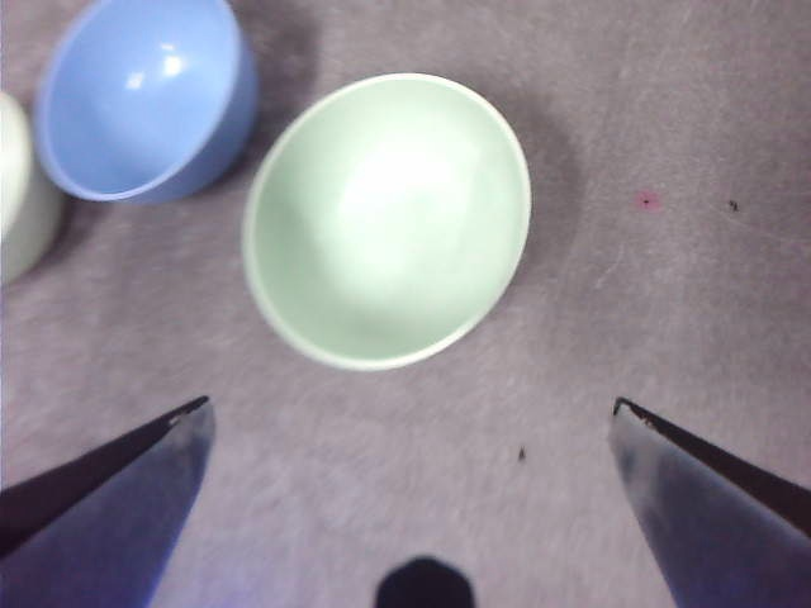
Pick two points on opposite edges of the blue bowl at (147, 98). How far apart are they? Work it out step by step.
Physical span ≈ 13.3 cm
Opposite edges: (37, 101), (256, 101)
Span in pixels = 256 − 37 = 219 px
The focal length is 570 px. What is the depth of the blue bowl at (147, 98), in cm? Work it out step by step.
Distance = focal length × physical span ÷ span in pixels = 570 × 13.3 ÷ 219 = 34.6 cm
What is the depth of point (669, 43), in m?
0.283
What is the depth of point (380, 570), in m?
0.277
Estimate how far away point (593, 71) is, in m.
0.292
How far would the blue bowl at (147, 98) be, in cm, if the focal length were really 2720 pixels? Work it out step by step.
Distance = focal length × physical span ÷ span in pixels = 2720 × 13.3 ÷ 219 = 165.2 cm
